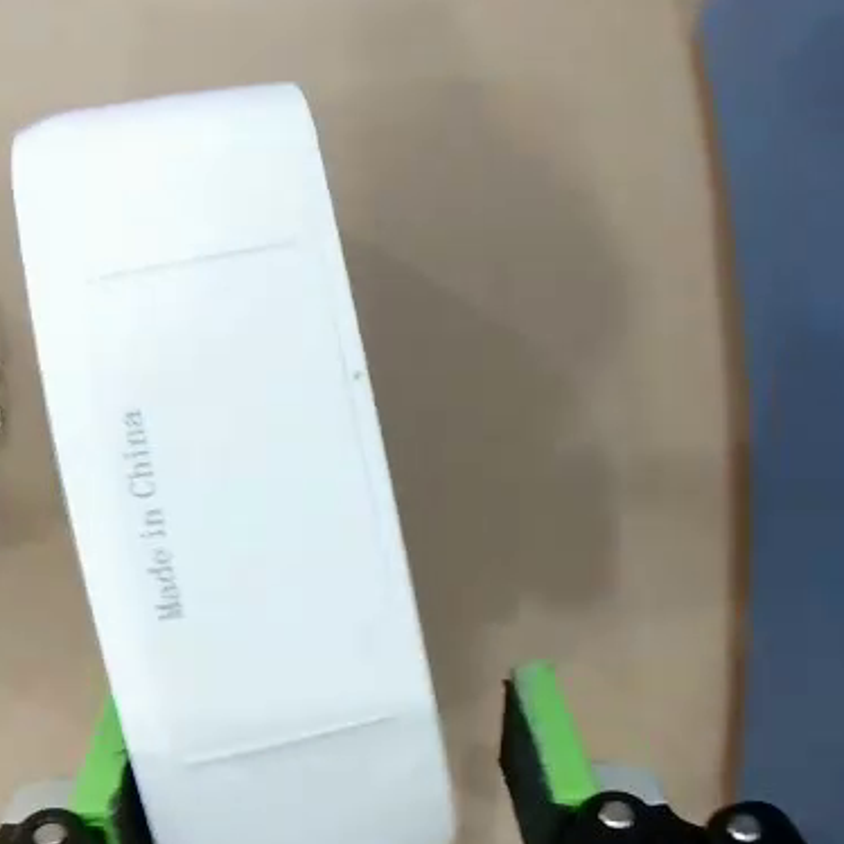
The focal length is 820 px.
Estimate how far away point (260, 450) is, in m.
0.12
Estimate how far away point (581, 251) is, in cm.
19.2
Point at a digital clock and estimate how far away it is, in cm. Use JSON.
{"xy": [229, 459], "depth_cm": 11.9}
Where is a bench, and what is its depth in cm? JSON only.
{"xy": [565, 278], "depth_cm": 19.2}
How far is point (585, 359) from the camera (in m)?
0.19
